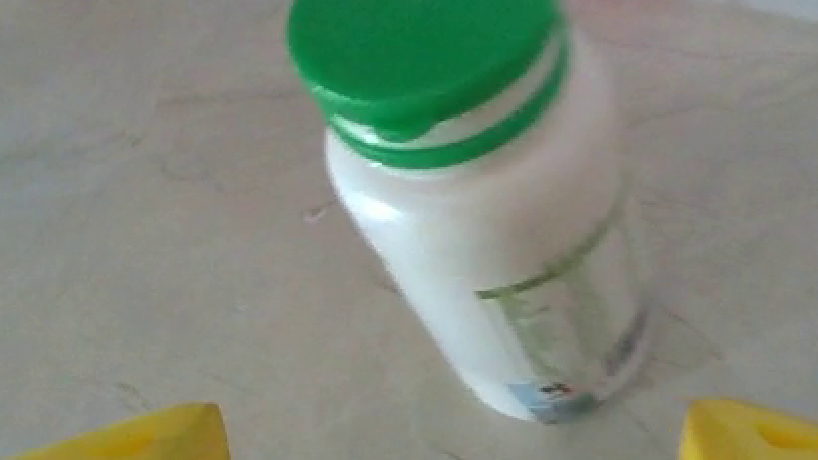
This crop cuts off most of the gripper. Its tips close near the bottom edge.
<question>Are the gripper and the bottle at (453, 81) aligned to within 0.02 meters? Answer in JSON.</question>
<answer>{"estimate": false}</answer>
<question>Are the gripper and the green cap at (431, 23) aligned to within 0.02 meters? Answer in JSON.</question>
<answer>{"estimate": false}</answer>
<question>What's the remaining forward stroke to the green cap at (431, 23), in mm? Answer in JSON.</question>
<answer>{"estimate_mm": 38}</answer>
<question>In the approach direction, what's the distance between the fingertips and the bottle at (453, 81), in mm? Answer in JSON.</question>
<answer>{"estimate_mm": 27}</answer>
